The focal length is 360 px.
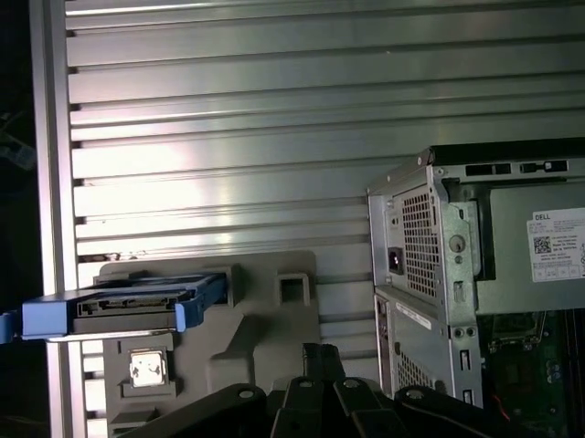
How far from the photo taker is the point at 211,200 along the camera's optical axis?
1.229ft

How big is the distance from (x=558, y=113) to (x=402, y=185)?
0.792 feet

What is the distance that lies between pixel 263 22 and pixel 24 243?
119.9 cm

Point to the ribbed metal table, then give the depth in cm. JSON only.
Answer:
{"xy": [229, 137], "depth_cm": 37.7}

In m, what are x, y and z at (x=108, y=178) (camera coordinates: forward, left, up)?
(0.374, 0.192, 0.047)

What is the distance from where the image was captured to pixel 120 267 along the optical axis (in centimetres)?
36.5

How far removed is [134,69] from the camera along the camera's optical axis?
0.378 metres

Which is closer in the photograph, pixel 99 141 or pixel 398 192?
pixel 398 192

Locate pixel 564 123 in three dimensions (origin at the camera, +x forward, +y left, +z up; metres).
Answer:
(0.384, -0.292, 0.108)

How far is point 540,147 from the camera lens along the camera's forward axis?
20.9 centimetres

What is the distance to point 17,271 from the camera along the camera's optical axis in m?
1.172

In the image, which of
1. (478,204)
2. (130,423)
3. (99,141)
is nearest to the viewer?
(478,204)

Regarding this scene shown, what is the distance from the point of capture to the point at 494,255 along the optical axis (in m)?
0.216

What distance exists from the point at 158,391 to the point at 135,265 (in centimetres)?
12.6

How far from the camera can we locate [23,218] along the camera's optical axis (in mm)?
1180

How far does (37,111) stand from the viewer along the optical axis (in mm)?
373

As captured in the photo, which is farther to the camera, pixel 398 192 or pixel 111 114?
pixel 111 114

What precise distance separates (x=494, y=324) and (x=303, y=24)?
1.193ft
